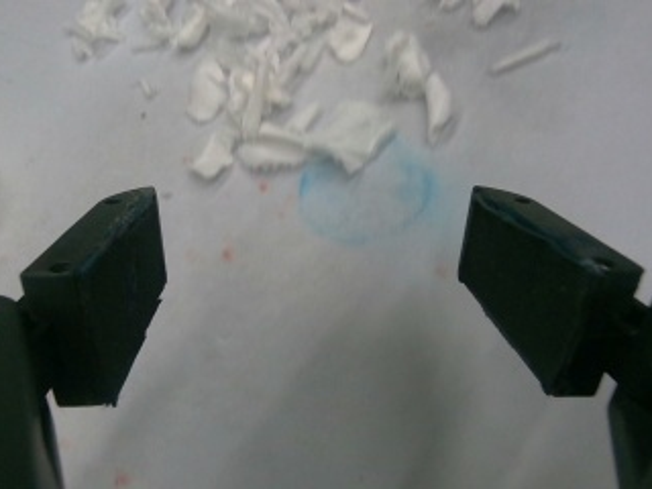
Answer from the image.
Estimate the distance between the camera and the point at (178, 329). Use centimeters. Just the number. 14.1
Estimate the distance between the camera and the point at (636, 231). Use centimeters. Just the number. 12.7
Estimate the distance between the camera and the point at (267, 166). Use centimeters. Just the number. 16.7
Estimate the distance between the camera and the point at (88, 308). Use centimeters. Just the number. 7.0
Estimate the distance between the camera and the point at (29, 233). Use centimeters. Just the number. 17.9
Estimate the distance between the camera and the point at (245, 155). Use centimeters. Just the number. 17.0
